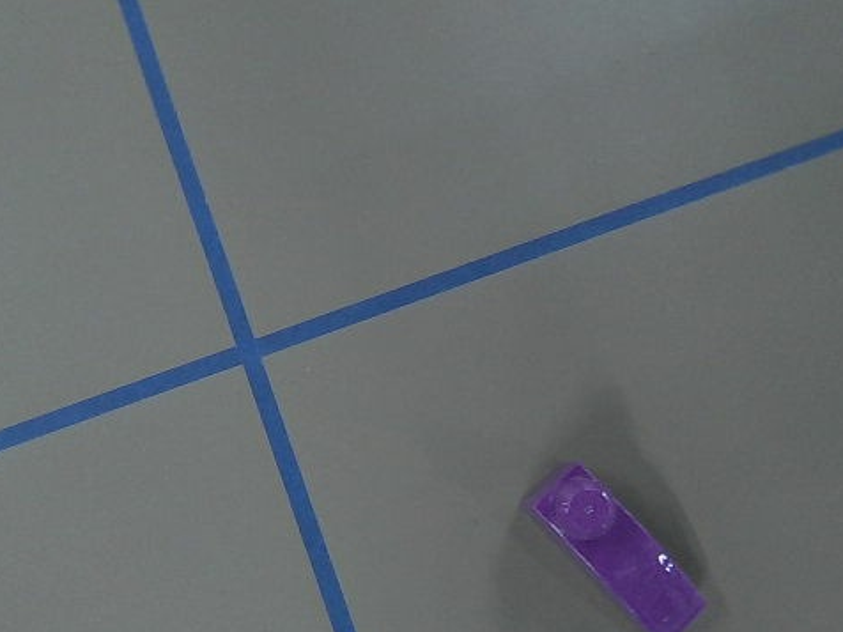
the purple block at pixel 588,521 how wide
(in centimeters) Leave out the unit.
3.2

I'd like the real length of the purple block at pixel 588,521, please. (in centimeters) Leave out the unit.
9.6

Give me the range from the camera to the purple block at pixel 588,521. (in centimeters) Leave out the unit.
36.2

